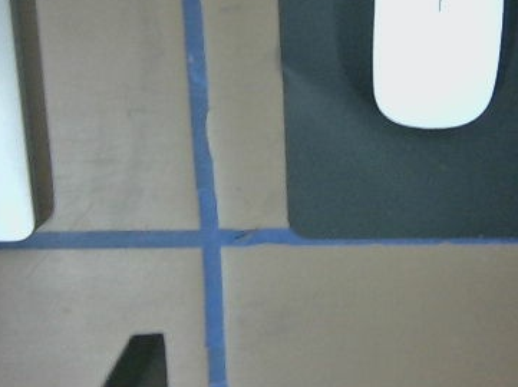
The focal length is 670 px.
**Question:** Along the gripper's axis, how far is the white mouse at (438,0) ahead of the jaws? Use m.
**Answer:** 0.153 metres

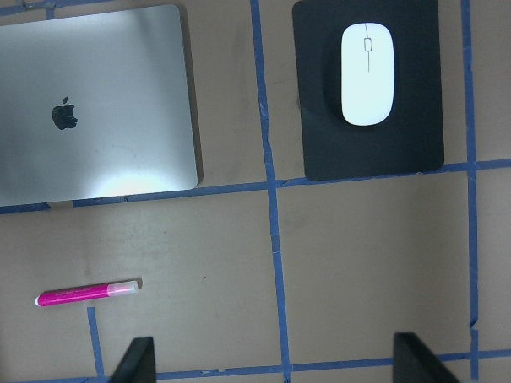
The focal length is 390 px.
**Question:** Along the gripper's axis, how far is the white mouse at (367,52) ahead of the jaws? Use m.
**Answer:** 0.298 metres

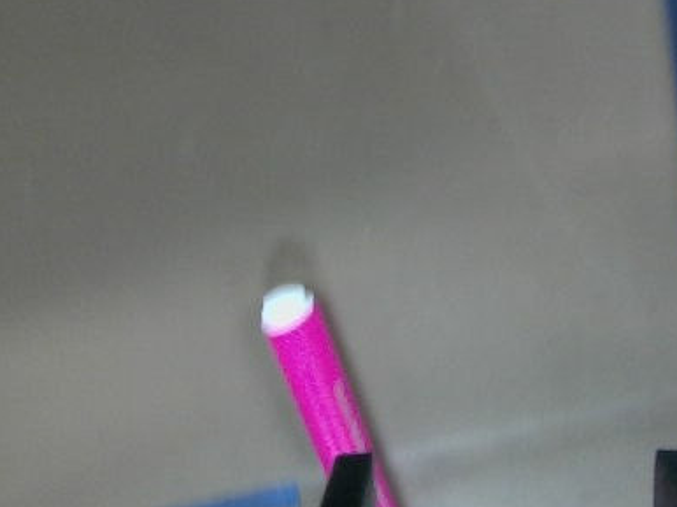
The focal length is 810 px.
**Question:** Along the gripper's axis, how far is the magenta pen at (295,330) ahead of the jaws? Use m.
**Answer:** 0.102 metres

